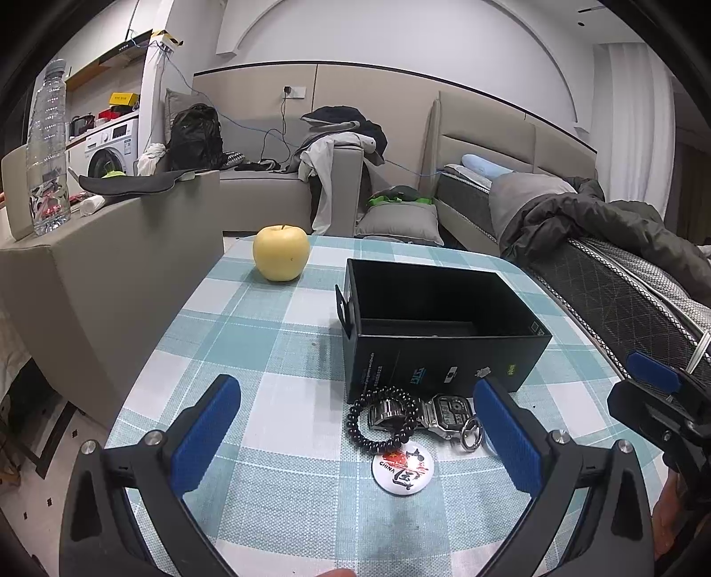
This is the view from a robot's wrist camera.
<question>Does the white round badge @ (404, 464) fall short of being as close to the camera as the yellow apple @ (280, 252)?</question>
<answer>no</answer>
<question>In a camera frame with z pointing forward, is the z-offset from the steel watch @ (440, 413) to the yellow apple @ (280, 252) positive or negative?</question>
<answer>positive</answer>
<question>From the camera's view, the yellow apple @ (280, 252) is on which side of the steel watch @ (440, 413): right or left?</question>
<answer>left</answer>
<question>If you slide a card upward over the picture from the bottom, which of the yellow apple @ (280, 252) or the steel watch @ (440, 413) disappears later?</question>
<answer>the yellow apple</answer>
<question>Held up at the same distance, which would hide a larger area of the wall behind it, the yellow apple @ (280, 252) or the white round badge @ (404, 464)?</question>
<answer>the yellow apple</answer>
